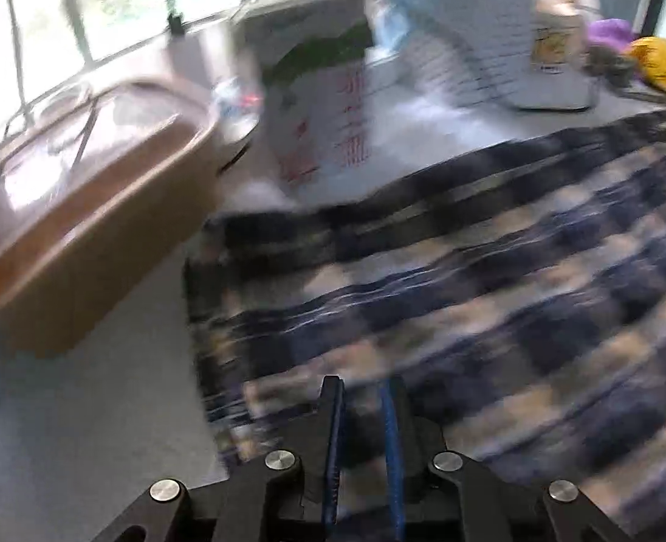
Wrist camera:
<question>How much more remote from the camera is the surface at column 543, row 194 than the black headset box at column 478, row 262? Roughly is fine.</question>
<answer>Can't see any black headset box</answer>
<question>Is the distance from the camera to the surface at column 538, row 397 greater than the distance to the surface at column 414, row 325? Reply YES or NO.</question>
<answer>NO</answer>
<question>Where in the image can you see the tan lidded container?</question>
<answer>column 81, row 208</answer>
